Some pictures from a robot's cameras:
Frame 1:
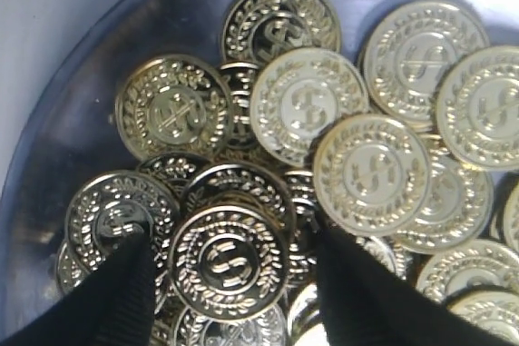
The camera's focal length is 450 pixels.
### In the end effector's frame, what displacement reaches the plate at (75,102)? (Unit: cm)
4.5 cm left / 3.9 cm up / 2.4 cm forward.

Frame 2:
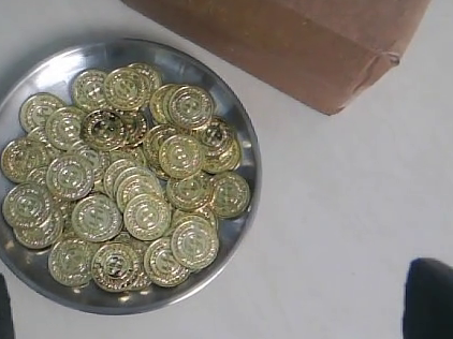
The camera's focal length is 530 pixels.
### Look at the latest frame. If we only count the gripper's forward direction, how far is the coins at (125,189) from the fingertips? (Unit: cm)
25.2 cm.

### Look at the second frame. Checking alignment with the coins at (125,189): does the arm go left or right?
Left.

